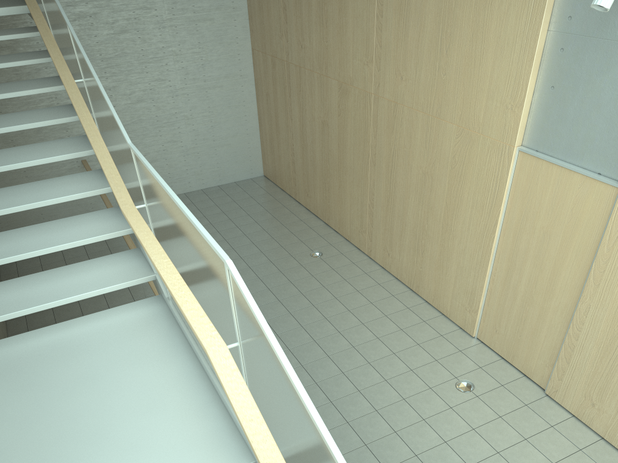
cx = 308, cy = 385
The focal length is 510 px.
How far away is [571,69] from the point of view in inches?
149

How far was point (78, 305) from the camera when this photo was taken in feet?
21.6

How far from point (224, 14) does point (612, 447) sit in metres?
8.14

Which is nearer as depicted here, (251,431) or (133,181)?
(251,431)

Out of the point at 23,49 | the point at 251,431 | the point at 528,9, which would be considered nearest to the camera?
the point at 251,431

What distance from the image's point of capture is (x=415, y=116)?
17.6ft

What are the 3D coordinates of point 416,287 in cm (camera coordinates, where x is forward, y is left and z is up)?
(641, -135, 121)

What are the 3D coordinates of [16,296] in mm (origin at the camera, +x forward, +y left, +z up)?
(3493, 1992, 600)

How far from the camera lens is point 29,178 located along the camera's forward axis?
797 centimetres

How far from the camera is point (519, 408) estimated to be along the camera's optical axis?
194 inches

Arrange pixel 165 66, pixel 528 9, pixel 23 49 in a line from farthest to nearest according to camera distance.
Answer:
pixel 165 66 → pixel 23 49 → pixel 528 9

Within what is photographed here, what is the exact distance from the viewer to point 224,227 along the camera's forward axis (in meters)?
8.10

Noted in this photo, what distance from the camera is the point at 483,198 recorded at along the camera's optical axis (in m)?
4.91

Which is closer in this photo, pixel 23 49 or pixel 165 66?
pixel 23 49

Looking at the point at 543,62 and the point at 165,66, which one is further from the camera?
the point at 165,66

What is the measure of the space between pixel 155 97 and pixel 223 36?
4.71 feet

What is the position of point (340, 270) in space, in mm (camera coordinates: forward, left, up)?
(6976, -423, 1558)

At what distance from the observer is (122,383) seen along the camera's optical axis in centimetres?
301

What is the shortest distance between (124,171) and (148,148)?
19.1 feet

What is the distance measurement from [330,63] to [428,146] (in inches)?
84.4

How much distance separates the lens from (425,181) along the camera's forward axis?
558 centimetres

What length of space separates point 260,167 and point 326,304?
15.0 feet

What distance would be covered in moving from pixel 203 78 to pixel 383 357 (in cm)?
594
